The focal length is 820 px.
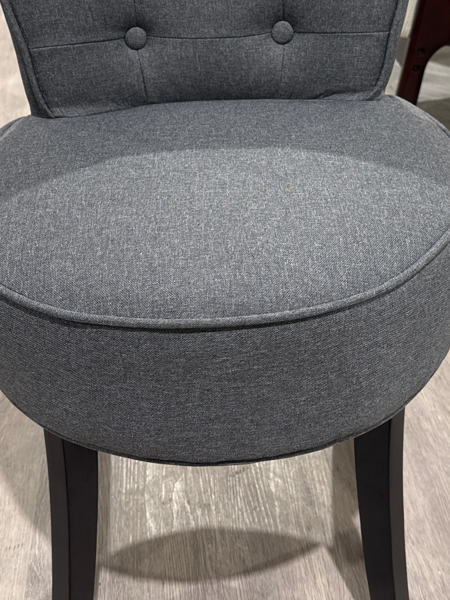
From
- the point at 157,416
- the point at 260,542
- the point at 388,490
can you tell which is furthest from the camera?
the point at 260,542

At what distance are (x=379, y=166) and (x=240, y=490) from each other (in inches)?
20.8

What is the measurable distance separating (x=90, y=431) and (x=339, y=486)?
50cm

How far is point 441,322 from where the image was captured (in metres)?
0.79

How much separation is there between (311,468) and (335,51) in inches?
22.6

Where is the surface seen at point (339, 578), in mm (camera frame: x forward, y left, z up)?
(1025, -141, -340)

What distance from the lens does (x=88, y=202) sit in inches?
30.7

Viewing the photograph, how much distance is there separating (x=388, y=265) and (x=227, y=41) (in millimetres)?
417

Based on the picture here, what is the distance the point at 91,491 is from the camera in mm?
844

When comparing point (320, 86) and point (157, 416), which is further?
point (320, 86)

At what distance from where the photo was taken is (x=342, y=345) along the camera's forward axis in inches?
27.7

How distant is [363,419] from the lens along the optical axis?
2.53 feet

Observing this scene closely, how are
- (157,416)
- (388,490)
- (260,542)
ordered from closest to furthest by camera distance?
1. (157,416)
2. (388,490)
3. (260,542)

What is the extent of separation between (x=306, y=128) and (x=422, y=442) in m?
0.54

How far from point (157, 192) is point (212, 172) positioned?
0.21 ft

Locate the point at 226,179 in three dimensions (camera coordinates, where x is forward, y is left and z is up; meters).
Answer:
(0.80, 0.00, 0.12)

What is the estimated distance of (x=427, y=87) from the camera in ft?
7.49

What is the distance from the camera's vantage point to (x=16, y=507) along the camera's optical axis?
1126mm

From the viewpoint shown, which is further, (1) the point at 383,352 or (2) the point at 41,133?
(2) the point at 41,133

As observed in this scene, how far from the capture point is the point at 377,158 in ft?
2.78

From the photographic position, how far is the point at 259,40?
99 centimetres

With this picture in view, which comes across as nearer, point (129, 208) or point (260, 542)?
point (129, 208)

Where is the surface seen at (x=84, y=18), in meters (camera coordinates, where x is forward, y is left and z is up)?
(0.94, 0.16, 0.33)
